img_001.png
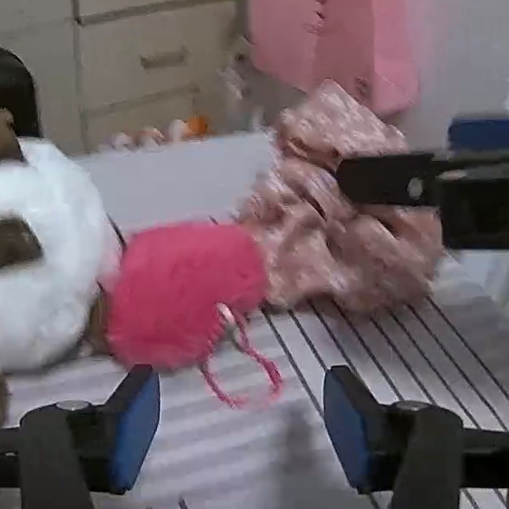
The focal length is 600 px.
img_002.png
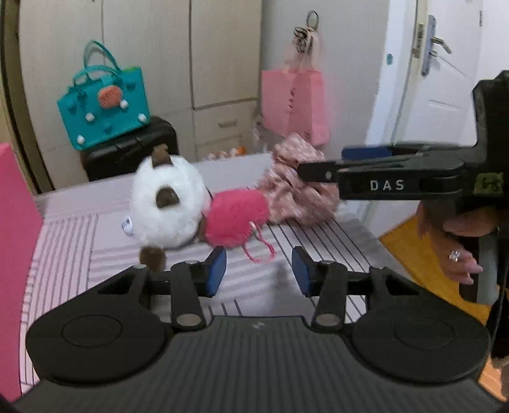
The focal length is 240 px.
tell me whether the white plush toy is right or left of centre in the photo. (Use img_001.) left
